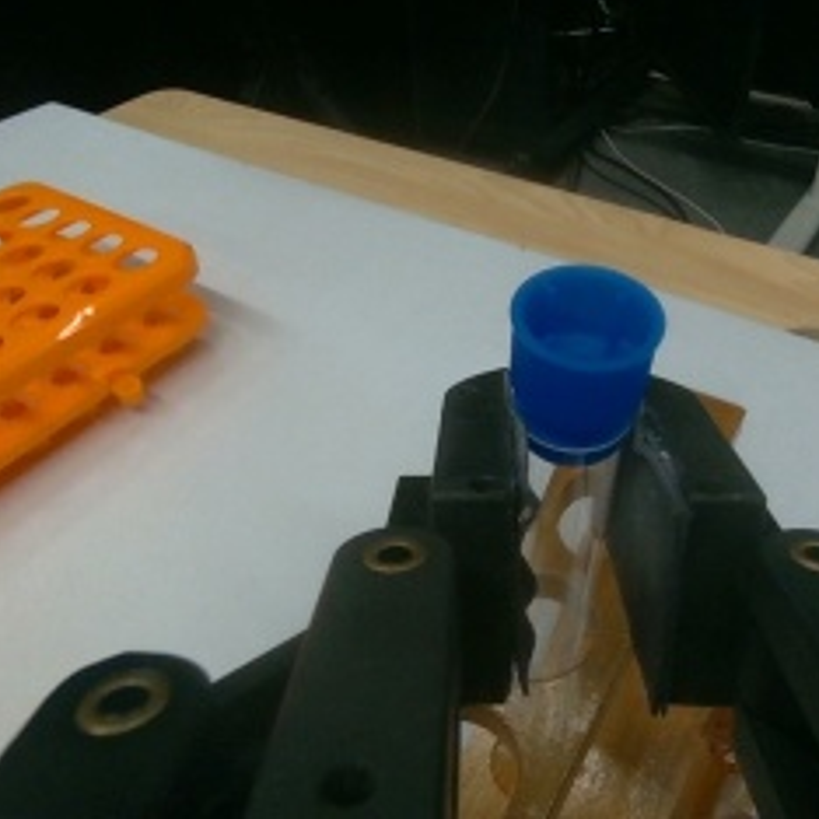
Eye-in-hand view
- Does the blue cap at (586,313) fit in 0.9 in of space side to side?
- yes
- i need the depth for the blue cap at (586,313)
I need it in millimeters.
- about 73 mm
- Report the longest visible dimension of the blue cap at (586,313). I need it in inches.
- about 0.8 in
